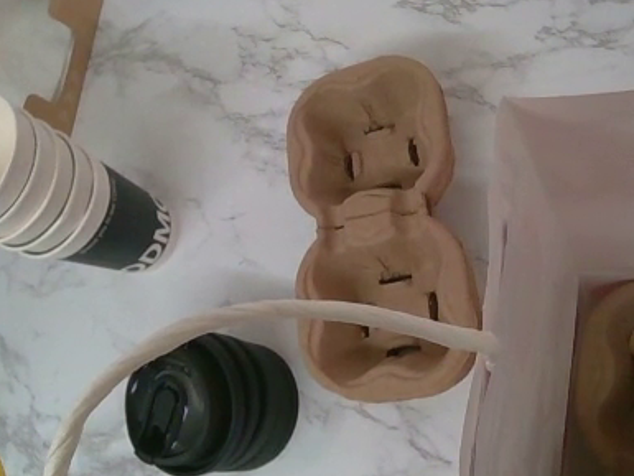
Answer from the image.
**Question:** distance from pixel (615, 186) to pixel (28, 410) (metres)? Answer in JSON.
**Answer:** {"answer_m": 0.520}

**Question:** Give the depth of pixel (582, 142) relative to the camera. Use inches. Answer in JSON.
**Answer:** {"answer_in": 7.0}

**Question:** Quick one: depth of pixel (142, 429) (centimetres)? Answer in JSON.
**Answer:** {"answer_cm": 39.8}

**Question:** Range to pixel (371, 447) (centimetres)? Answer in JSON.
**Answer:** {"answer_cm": 42.0}

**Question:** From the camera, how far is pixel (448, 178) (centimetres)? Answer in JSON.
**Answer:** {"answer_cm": 40.0}

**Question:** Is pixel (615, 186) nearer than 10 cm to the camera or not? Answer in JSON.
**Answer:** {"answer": false}

